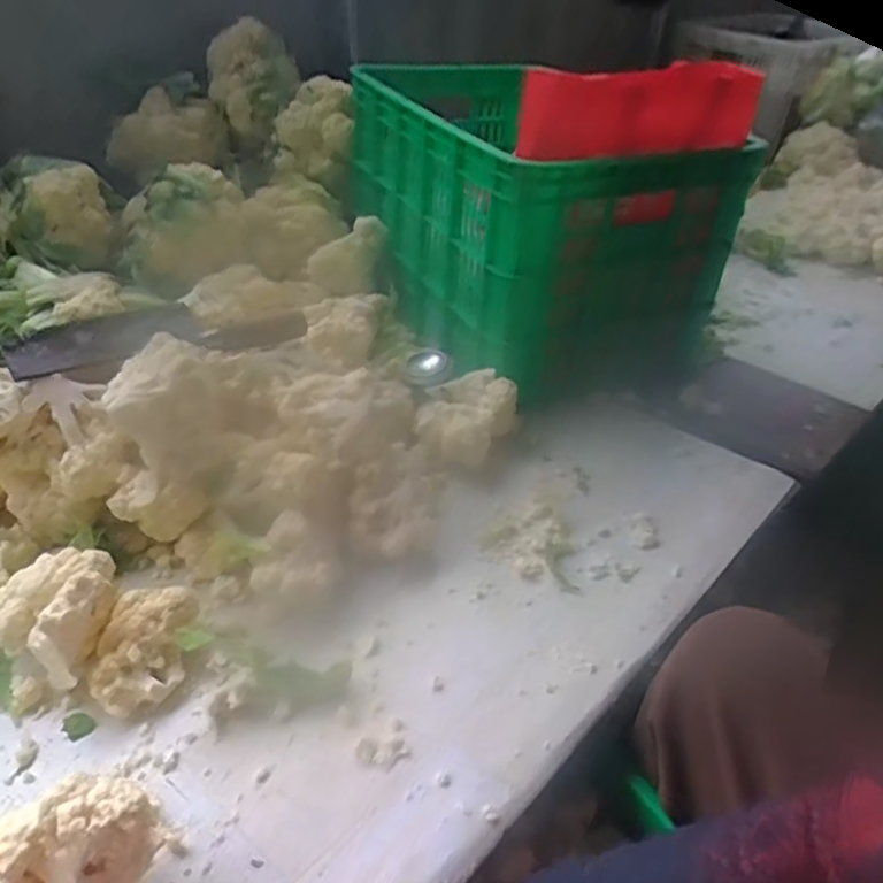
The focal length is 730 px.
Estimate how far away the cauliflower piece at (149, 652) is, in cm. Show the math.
Endpoints: (168, 586), (123, 718)
Physical size ≈ 10.6 cm
Size in the image = sqrt((168 - 123)^2 + (718 - 586)^2) = 139 px
Depth = focal length * physical size / size in the image = 730 * 10.6 / 139 = 55.7 cm
